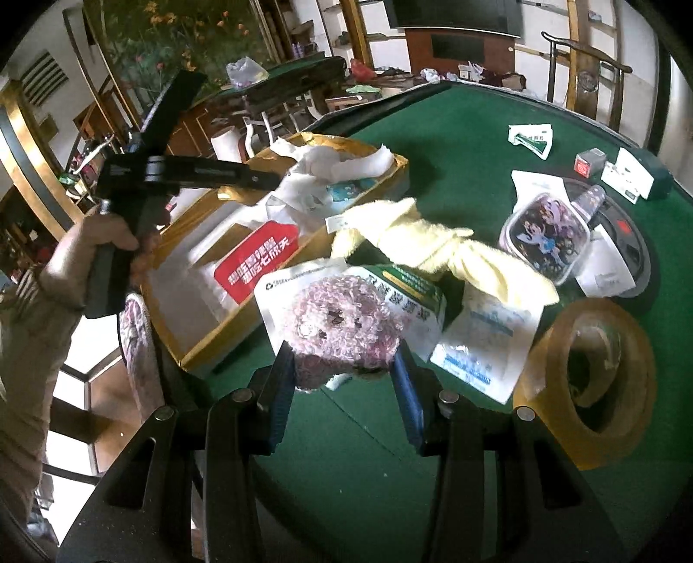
Give an estimate of the distance between the yellow cloth at 433,247 and the pink fluffy knitted ball at 342,325. [inches] Tell me briefly. Answer: ~4.1 in
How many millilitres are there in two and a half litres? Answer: There are 2,500 millilitres in two and a half litres.
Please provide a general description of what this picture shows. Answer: A gripper holds a fluffy pink object above a green table bearing a cardboard box, a yellow cloth, a roll of tape and assorted packets, while a person's hand holds a black device at the left.
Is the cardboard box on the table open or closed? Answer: Open at the top
Does the point at 153,388 sit beyond the 3.3 in mark from the camera? Answer: Yes
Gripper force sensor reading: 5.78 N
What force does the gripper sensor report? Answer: The gripper sensor reports a force of 5.78 N.
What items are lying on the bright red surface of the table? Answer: The table surface is not red but green, and various packets, a cloth and a roll of tape are lying on it.
Tell me the distance from the viewpoint to the pink fluffy knitted ball at 342,325. [inches] Tell me briefly. Answer: Its depth is about 4.3 in.
How far apart, point to point, are the lidded printed container at 546,234 and the box at 299,256 (inches)? Tell me briefly. Answer: It comes to 8.1 in.
